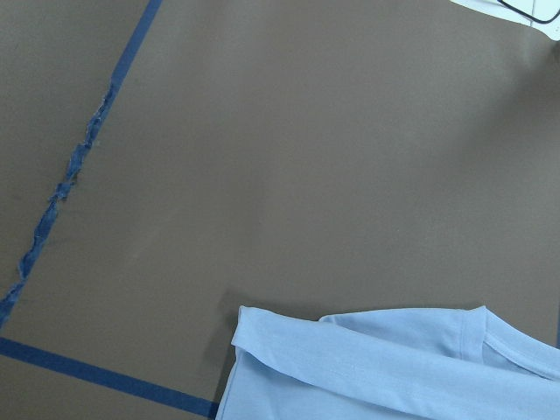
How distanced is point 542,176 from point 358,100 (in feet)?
0.58

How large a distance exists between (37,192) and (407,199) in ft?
0.91

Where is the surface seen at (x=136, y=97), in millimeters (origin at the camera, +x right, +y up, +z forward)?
(-112, 89, 317)

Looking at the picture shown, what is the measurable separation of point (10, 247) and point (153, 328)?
11.2cm

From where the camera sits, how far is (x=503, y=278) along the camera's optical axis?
0.32 meters

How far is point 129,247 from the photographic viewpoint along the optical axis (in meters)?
0.29

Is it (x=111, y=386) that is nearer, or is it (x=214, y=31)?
(x=111, y=386)

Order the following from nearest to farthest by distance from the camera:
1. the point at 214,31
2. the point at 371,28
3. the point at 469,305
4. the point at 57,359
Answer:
1. the point at 57,359
2. the point at 469,305
3. the point at 214,31
4. the point at 371,28

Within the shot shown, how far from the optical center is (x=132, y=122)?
311 millimetres

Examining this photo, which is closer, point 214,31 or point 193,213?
point 193,213

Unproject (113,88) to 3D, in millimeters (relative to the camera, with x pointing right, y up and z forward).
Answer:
(-130, 96, 316)

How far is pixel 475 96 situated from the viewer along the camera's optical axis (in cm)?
36.6

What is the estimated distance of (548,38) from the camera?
39.6cm

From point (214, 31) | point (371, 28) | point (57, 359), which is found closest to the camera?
point (57, 359)

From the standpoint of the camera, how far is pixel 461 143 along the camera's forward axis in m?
0.35

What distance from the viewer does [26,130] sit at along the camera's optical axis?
0.975ft

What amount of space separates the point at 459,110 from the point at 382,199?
11.5 centimetres

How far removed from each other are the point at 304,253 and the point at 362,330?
0.229 feet

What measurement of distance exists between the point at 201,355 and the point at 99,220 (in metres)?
0.12

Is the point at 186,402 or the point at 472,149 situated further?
the point at 472,149

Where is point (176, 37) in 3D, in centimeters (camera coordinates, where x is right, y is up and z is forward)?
(-8.6, 14.5, 33.5)

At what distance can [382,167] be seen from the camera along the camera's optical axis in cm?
33.4

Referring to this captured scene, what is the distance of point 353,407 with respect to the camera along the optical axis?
28.1 cm
